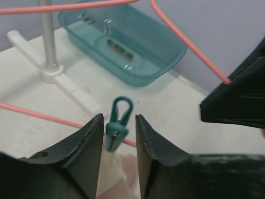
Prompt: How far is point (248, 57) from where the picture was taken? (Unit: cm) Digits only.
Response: 15.2

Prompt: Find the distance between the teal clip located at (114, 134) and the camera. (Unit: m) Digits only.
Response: 0.175

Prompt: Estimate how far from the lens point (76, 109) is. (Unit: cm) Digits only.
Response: 44.4

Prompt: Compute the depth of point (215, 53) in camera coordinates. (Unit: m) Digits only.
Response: 0.584

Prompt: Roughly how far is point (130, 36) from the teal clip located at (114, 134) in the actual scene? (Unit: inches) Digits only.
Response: 21.5

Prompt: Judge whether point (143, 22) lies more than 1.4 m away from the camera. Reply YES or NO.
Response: NO.

